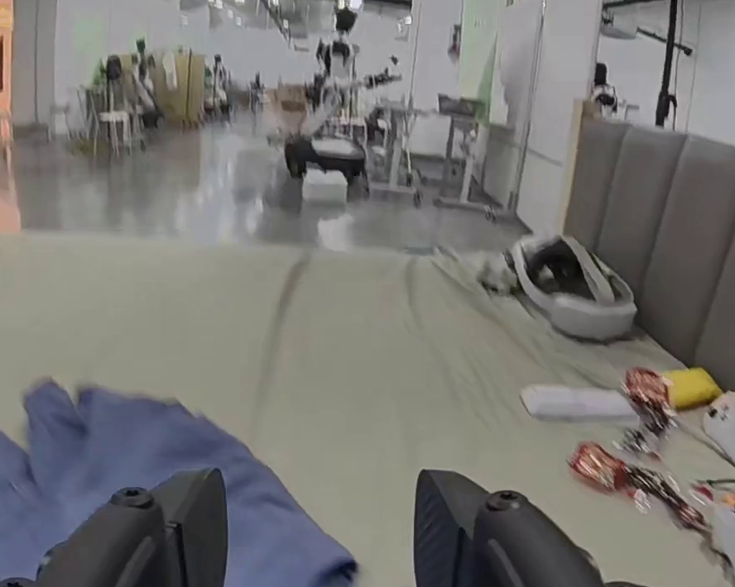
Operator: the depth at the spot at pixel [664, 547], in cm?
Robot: It's roughly 35.2 cm from the lens.
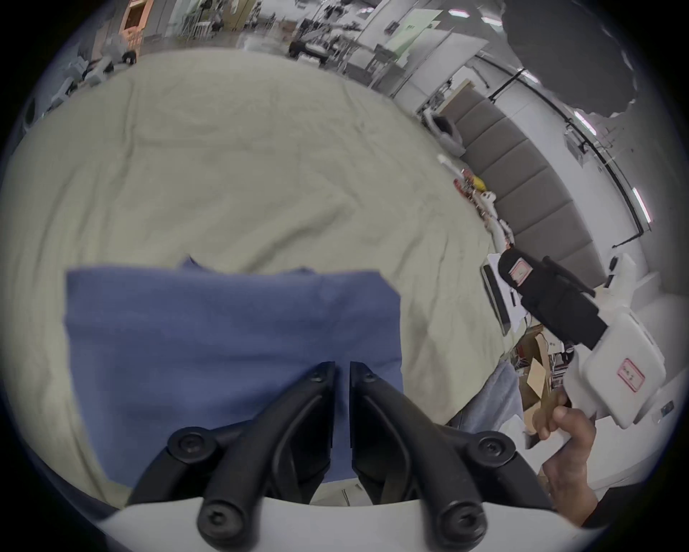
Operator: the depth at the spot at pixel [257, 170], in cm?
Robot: It's roughly 19.2 cm from the lens.
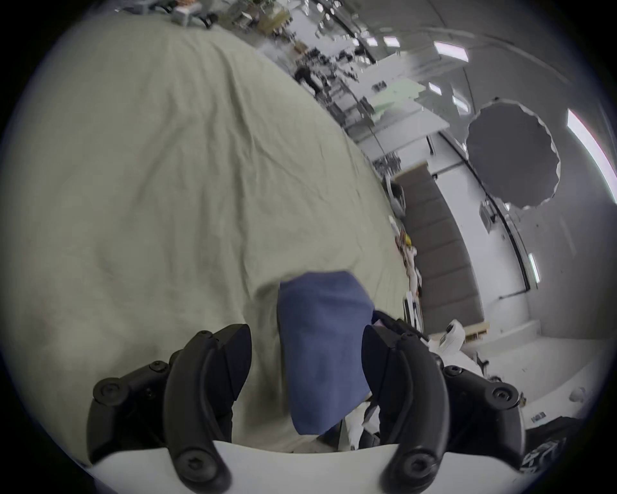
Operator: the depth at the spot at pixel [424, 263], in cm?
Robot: It's roughly 92.5 cm from the lens.
